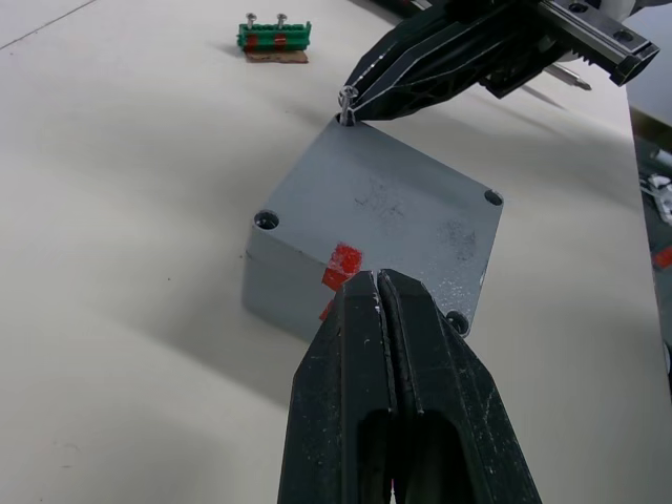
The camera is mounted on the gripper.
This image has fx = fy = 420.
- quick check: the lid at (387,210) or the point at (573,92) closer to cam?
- The lid at (387,210).
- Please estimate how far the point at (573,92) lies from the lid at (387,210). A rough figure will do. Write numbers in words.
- Three hundred fifty-one millimetres.
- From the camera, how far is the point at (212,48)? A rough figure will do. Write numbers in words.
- Two hundred sixty-five millimetres.
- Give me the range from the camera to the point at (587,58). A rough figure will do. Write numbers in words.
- One hundred forty-eight millimetres.
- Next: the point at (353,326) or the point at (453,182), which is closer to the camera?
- The point at (353,326).
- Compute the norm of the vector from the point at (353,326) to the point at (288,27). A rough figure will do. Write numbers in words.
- Two hundred sixty-four millimetres.
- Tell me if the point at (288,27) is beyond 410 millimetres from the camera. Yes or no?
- No.
